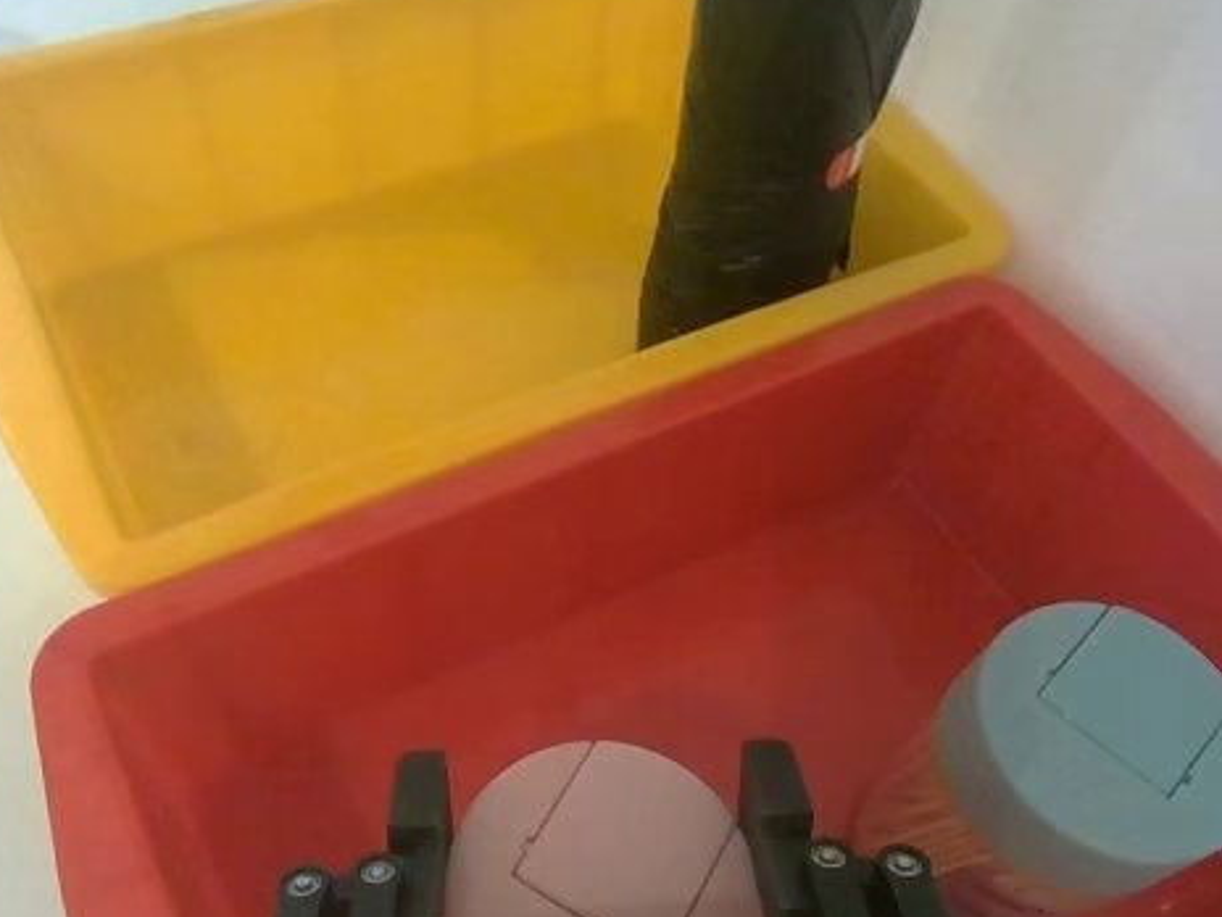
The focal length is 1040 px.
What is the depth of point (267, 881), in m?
0.234
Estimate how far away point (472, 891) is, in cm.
16.1
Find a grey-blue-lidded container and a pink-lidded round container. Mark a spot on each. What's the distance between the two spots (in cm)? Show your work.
Grey-blue-lidded container: pixel (1091, 752), depth ≈ 17.3 cm
Pink-lidded round container: pixel (591, 870), depth ≈ 16.2 cm
Difference across the image ≈ 8.6 cm
Depth difference = 17.3 - 16.2 = 1.1 cm
Distance = sqrt(difference across the image^2 + depth difference^2) = sqrt(8.6^2 + 1.1^2) = 8.7 cm
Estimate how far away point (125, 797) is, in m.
0.175
